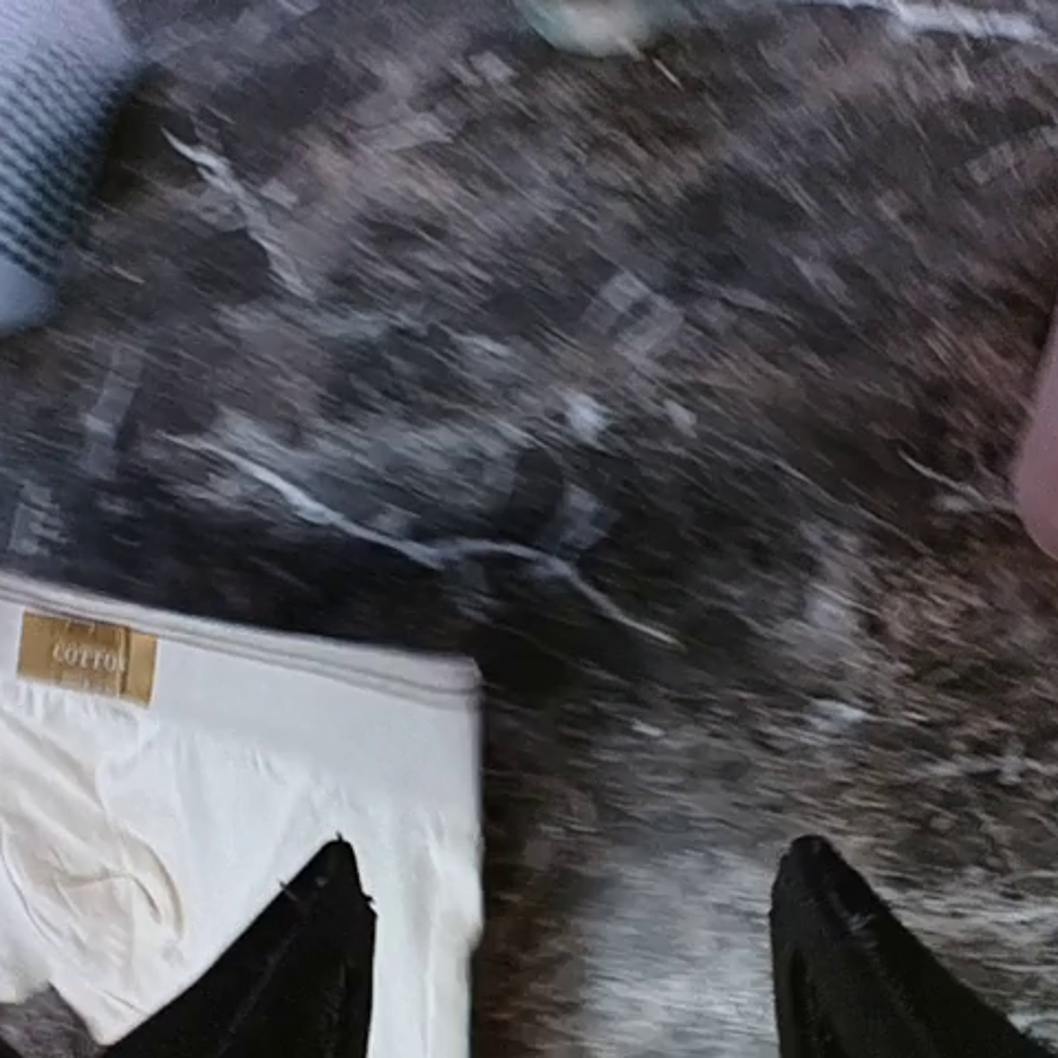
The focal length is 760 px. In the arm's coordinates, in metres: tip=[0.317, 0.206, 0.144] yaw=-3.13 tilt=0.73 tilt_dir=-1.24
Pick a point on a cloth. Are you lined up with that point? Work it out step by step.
Cloth: pixel (287, 992)
Where the gripper would land if lowered vertically: (691, 802)
Gap right in the image ≈ -0.020 m
Gap up in the image ≈ -0.003 m
Image right, in the arm's axes = (cos(yaw), sin(yaw)) = (cos(-3.13), sin(-3.13)) = (-1.000, -0.012)
Image up, in the arm's axes = (-sin(yaw), cos(yaw)) = (0.012, -1.000)
Move = gap right × image right + gap up × image up = -0.020 × (-1.000, -0.012) + (-0.003) × (0.012, -1.000) = (0.020, 0.003) m
Target = tip + move = (0.317, 0.206) + (0.020, 0.003) = (0.337, 0.209) m
Distance to move = √(0.020² + 0.003²) = 0.02022 m
Lined up (within 0.02 m)? 0.02022 ≥ 0.02, so no
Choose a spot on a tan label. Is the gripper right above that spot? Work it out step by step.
Tan label: pixel (67, 660)
Where the gripper would land if lowered vertically: (691, 802)
Gap right in the image ≈ -0.207 m
Gap up in the image ≈ 0.037 m
Image right, in the arm's axes = (cos(yaw), sin(yaw)) = (cos(-3.13), sin(-3.13)) = (-1.000, -0.012)
Image up, in the arm's axes = (-sin(yaw), cos(yaw)) = (0.012, -1.000)
Move = gap right × image right + gap up × image up = -0.207 × (-1.000, -0.012) + 0.037 × (0.012, -1.000) = (0.207, -0.035) m
Target = tip + move = (0.317, 0.206) + (0.207, -0.035) = (0.524, 0.171) m
Distance to move = √(0.207² + (-0.035)²) = 0.210 m
Lined up (within 0.02 m)? 0.210 ≥ 0.02, so no
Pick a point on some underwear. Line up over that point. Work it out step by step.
Underwear: pixel (111, 805)
Where the gripper would land if lowered vertically: (691, 802)
Gap right in the image ≈ -0.207 m
Gap up in the image ≈ -0.016 m
Image right, in the arm's axes = (cos(yaw), sin(yaw)) = (cos(-3.13), sin(-3.13)) = (-1.000, -0.012)
Image up, in the arm's axes = (-sin(yaw), cos(yaw)) = (0.012, -1.000)
Move = gap right × image right + gap up × image up = -0.207 × (-1.000, -0.012) + (-0.016) × (0.012, -1.000) = (0.207, 0.018) m
Target = tip + move = (0.317, 0.206) + (0.207, 0.018) = (0.524, 0.224) m
Distance to move = √(0.207² + 0.018²) = 0.208 m
Lined up before the move (within 0.02 m)? 0.208 ≥ 0.02, so no
